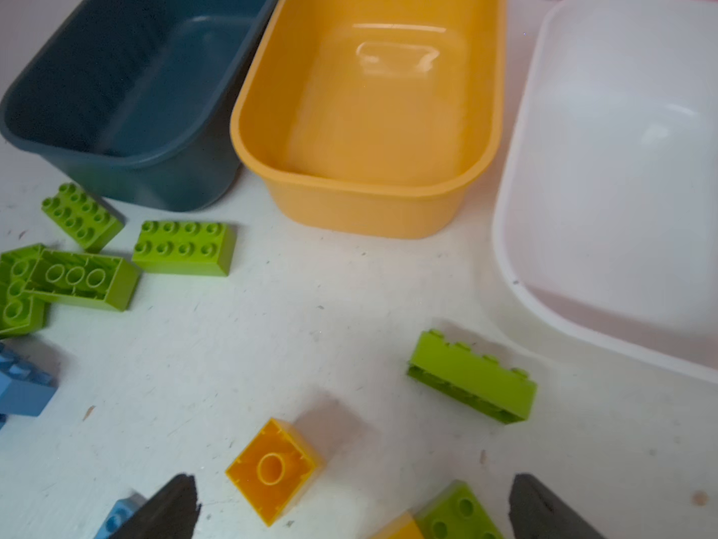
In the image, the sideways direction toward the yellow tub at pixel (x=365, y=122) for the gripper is right.
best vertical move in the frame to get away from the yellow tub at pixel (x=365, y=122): down
